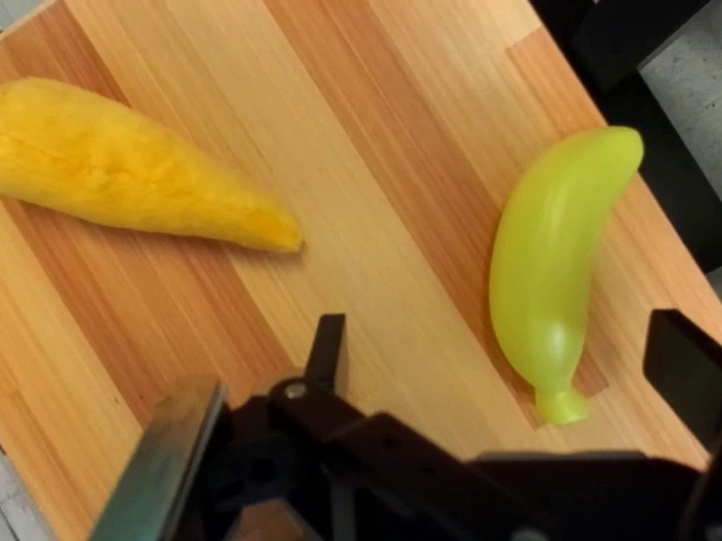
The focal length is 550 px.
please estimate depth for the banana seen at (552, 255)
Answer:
The camera is 18.8 cm from the banana seen at (552, 255).
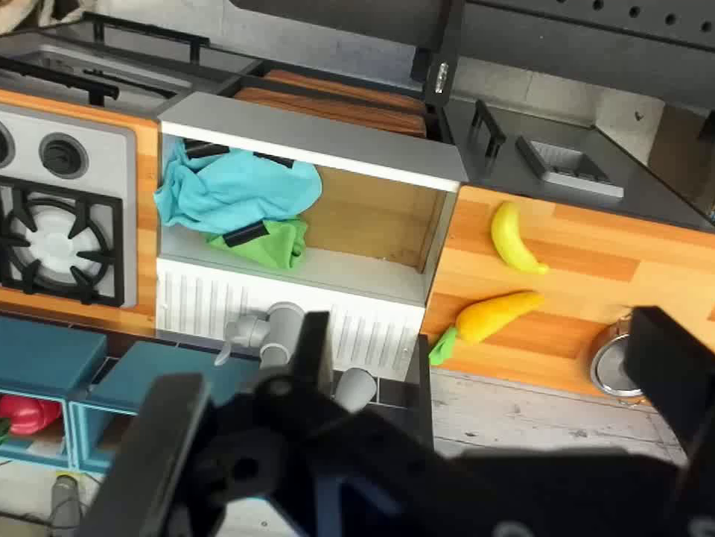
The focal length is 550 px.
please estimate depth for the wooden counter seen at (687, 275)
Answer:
The camera is 62.7 cm from the wooden counter seen at (687, 275).
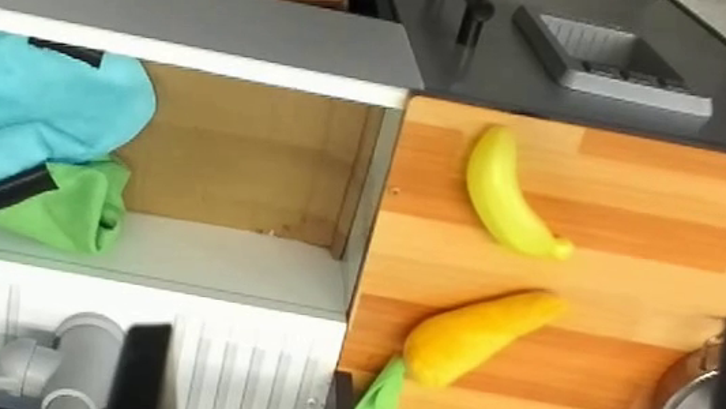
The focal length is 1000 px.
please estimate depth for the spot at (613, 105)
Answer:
The camera is 67.9 cm from the spot at (613, 105).
